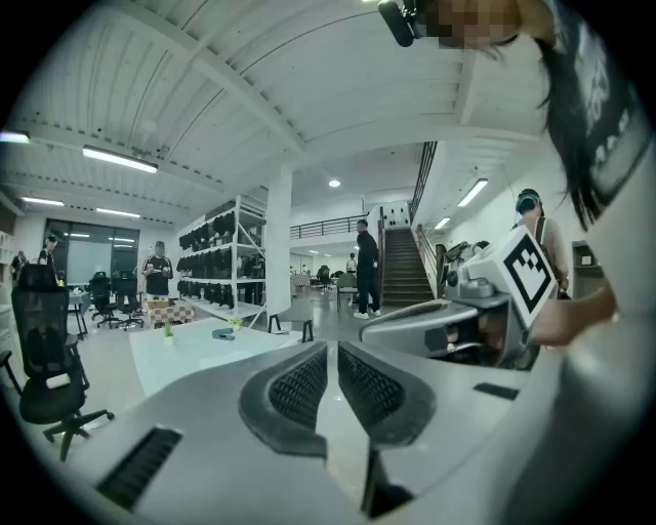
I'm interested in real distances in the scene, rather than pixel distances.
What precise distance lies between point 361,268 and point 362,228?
2.322ft

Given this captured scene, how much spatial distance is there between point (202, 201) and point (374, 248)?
4.11 m

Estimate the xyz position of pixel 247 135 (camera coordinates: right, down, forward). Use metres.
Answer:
(-1.104, -1.729, 1.603)

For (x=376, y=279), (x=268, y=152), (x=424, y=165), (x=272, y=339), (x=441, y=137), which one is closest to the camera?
(x=272, y=339)

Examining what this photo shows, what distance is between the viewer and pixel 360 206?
7.49 metres

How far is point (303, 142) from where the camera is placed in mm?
1818

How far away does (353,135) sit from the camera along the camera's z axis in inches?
62.92

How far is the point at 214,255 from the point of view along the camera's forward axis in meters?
1.61

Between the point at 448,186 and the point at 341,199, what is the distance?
221.24 inches

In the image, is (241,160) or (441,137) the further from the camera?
(241,160)

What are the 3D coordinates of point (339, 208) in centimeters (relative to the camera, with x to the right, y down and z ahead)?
(55.1, -273.4, 752.6)

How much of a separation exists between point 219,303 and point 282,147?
2.28 m

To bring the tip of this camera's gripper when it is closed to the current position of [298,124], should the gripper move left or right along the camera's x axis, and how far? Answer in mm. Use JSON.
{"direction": "left", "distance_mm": 382}

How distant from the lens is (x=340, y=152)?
5.745 feet

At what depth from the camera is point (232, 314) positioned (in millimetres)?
1620

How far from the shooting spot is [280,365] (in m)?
0.07

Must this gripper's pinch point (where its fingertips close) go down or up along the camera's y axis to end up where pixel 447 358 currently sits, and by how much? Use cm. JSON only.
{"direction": "down", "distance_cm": 3.3}

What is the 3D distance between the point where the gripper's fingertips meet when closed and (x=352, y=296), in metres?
3.58

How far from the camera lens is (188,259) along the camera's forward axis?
6.692 ft

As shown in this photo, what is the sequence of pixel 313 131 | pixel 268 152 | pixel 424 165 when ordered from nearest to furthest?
pixel 313 131 < pixel 268 152 < pixel 424 165

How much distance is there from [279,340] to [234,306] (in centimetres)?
112.1

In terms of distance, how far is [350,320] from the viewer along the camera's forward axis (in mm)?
2526

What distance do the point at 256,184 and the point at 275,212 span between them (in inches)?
43.25

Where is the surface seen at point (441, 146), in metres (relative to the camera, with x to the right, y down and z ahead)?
(1.689, -1.758, 1.683)

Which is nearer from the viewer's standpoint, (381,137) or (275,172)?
(381,137)

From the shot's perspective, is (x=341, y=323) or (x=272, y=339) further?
(x=341, y=323)

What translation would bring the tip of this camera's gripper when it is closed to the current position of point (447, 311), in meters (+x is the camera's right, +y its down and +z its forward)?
(0.098, -0.010, 0.006)
